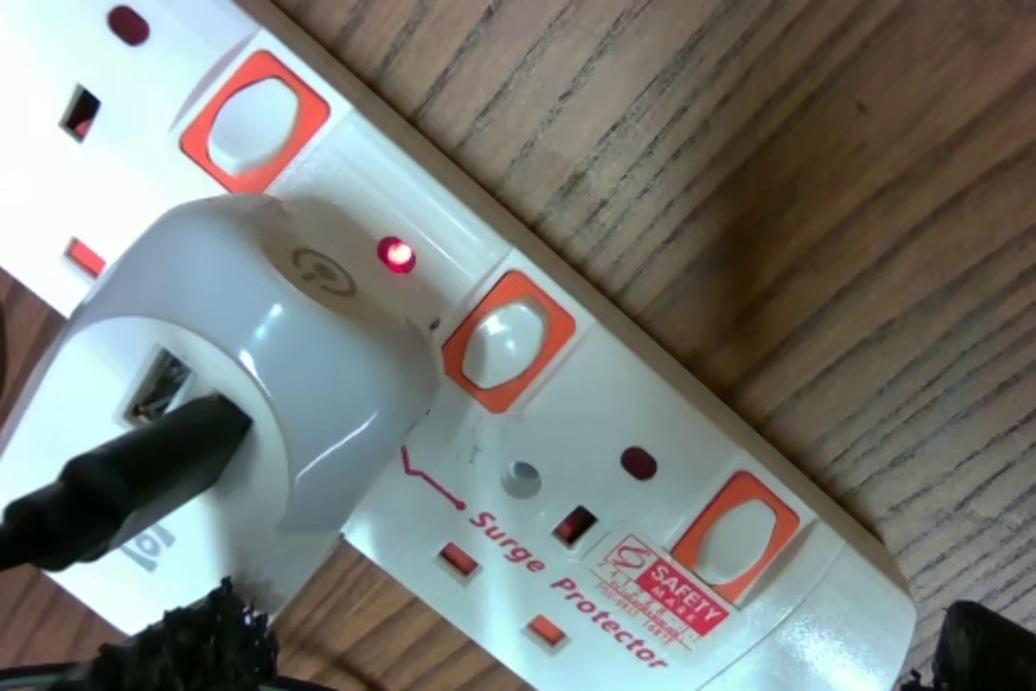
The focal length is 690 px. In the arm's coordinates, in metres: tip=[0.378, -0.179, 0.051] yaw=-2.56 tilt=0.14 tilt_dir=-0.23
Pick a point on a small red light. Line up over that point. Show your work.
Small red light: at (393, 252)
Going straight down, the gripper lands at: (620, 521)
Gap right in the picture ~ -0.039 m
Gap up in the picture ~ 0.047 m
Picture right, in the arm's axes = (cos(yaw), sin(yaw)) = (cos(-2.56), sin(-2.56)) = (-0.836, -0.549)
Picture up, in the arm's axes = (-sin(yaw), cos(yaw)) = (0.549, -0.836)
Move = gap right * picture right + gap up * picture up = -0.039 * (-0.836, -0.549) + 0.047 * (0.549, -0.836) = (0.058, -0.018) m
Goal = tip + move = (0.378, -0.179) + (0.058, -0.018) = (0.436, -0.197) m
Length of the move = sqrt(0.058**2 + (-0.018)**2) = 0.061 m
Lined up before moving (within 0.02 m)? 0.061 >= 0.02, so no
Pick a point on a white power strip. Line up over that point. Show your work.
White power strip: at (589, 515)
Going straight down, the gripper lands at: (620, 521)
Gap right in the picture ~ -0.005 m
Gap up in the picture ~ 0.001 m
Picture right, in the arm's axes = (cos(yaw), sin(yaw)) = (cos(-2.56), sin(-2.56)) = (-0.836, -0.549)
Picture up, in the arm's axes = (-sin(yaw), cos(yaw)) = (0.549, -0.836)
Move = gap right * picture right + gap up * picture up = -0.005 * (-0.836, -0.549) + 0.001 * (0.549, -0.836) = (0.005, 0.002) m
Goal = tip + move = (0.378, -0.179) + (0.005, 0.002) = (0.383, -0.177) m
Length of the move = sqrt(0.005**2 + 0.002**2) = 0.005 m
Lined up before moving (within 0.02 m)? 0.005 < 0.02, so yes
